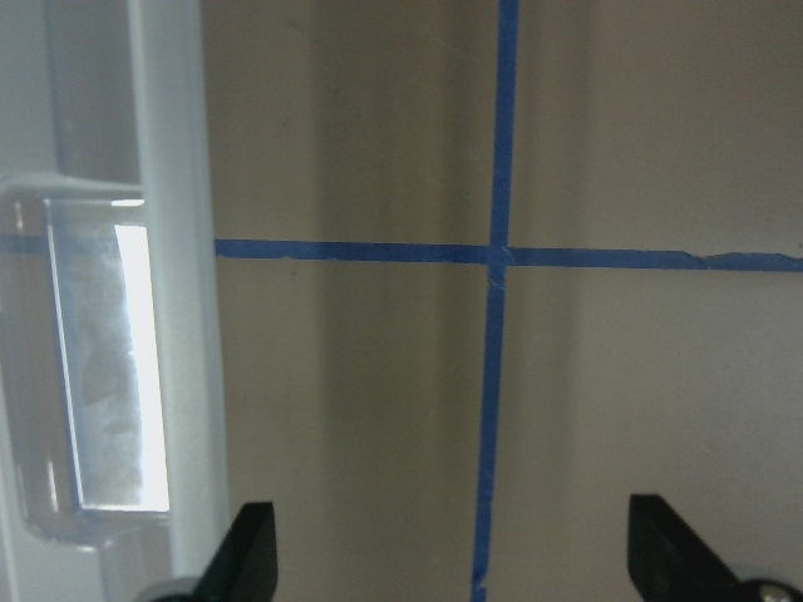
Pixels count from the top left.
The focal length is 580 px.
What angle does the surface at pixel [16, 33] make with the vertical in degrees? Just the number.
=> 90
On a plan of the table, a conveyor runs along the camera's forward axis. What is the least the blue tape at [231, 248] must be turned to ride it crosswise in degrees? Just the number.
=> 2
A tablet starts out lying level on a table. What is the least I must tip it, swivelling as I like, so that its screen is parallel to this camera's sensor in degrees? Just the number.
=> 12
